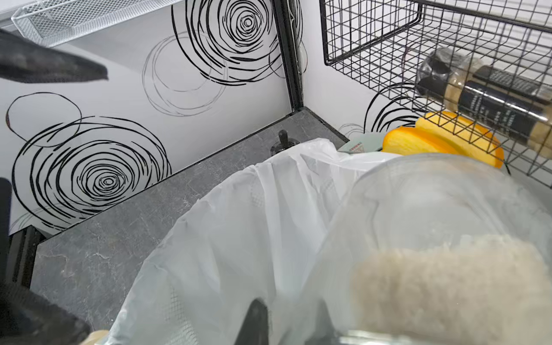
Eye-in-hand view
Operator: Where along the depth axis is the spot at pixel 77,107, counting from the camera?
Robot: 62.6 cm
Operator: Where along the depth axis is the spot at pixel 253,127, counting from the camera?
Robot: 85.4 cm
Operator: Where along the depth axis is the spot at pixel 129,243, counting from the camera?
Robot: 61.8 cm
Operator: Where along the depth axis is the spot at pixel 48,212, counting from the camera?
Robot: 71.7 cm
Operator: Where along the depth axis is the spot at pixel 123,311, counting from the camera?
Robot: 19.6 cm
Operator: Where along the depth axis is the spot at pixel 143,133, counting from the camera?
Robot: 71.8 cm
